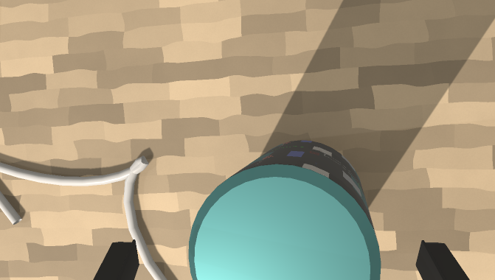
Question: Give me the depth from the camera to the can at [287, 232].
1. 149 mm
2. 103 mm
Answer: 1

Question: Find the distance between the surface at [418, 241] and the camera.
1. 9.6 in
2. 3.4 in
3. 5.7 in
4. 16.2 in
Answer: 1

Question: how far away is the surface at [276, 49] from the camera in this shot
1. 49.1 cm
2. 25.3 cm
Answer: 2

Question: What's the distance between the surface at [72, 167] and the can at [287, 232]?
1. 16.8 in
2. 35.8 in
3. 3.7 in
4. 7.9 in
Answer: 4

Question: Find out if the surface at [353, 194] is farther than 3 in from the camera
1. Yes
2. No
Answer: 1

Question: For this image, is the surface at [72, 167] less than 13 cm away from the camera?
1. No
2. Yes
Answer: 1

